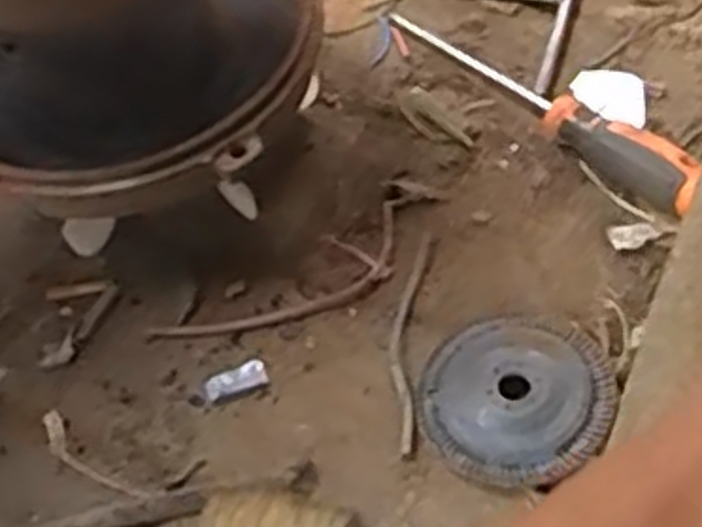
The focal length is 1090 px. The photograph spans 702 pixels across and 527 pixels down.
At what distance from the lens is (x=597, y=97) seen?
24.69 inches

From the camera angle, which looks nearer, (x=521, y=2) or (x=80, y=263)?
(x=80, y=263)

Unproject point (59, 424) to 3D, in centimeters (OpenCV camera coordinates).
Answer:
(-14.8, 8.2, 57.7)

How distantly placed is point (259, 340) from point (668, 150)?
0.791ft

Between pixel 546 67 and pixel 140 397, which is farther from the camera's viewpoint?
pixel 546 67

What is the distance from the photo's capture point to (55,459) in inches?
22.18

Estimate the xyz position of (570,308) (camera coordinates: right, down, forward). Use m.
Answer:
(0.115, 0.024, 0.561)

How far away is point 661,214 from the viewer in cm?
58.0

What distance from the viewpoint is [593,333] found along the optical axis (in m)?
0.543

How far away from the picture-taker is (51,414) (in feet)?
1.907

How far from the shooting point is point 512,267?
1.924 ft

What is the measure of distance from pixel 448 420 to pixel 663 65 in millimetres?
278

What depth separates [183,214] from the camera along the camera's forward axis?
642 millimetres

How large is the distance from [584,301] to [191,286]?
0.708 feet

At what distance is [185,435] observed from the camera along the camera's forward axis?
0.559 meters

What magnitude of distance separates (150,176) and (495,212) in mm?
190

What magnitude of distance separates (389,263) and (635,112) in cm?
16.8

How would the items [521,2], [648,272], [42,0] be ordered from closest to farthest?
[42,0], [648,272], [521,2]

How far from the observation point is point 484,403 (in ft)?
1.723

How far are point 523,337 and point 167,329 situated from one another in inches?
7.62

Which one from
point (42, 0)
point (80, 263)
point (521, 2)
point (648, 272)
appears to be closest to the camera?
point (42, 0)

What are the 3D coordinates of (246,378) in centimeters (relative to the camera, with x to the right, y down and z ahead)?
(-5.3, 5.9, 56.9)
